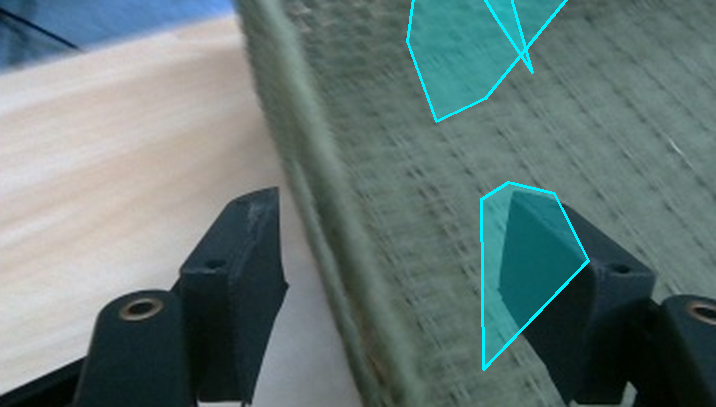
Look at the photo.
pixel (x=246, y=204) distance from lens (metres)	0.097
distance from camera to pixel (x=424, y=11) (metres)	0.233
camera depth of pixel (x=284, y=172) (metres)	0.230
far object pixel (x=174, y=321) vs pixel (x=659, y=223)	pixel (x=659, y=223)
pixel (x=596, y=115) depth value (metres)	0.244
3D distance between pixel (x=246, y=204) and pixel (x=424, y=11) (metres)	0.176
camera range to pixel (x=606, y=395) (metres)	0.081
